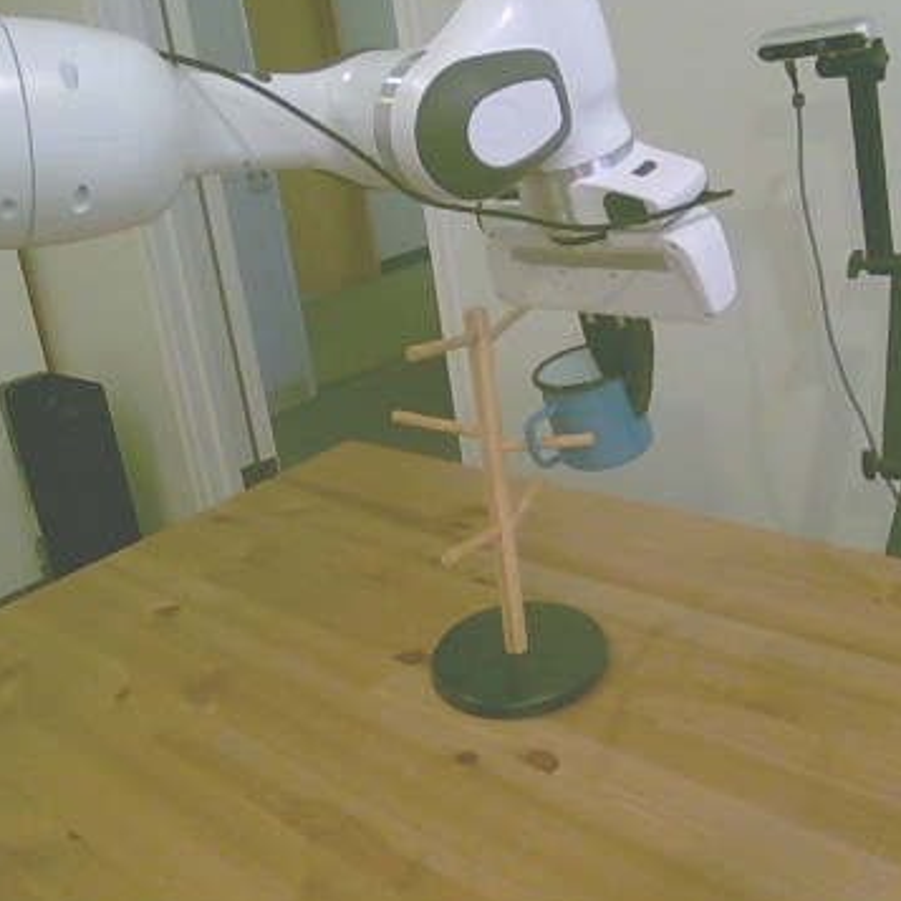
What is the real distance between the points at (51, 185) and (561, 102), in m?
0.302
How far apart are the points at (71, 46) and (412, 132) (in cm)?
19.7
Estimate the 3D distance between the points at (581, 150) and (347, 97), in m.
0.157
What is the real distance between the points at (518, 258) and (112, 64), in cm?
36.7
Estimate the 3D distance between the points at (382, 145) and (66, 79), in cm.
21.1
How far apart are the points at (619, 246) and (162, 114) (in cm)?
33.3
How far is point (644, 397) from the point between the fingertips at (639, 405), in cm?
1.6
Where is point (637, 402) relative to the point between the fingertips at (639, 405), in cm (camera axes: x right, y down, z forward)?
-0.4, -0.3, -1.6
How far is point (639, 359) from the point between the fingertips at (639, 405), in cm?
5.2
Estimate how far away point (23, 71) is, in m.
0.452
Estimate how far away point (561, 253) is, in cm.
73.7
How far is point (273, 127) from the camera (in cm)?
63.4
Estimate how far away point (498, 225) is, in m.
0.759
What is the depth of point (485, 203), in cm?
77.7
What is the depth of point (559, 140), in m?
0.622
